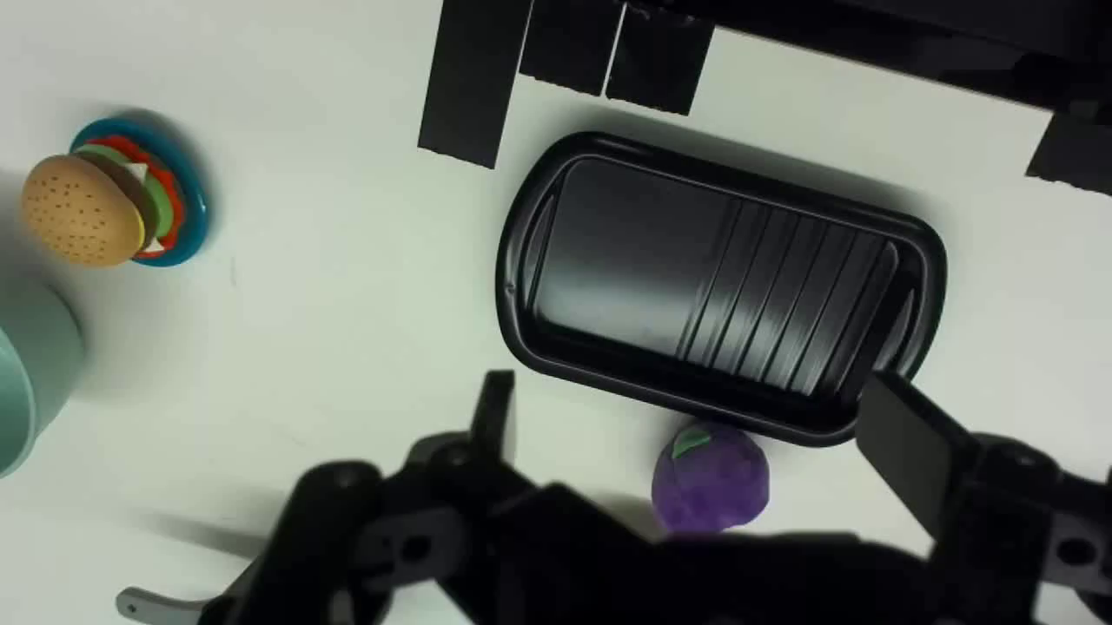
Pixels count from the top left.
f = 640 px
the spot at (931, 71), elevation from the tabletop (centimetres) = 0.0
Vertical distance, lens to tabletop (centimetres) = 39.2
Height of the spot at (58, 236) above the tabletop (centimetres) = 6.7
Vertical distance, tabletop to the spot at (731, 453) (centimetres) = 5.0
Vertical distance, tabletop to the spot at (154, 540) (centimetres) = 0.0
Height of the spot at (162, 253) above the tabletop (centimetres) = 1.6
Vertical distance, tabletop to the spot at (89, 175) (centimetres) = 5.8
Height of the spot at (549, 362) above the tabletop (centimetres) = 2.4
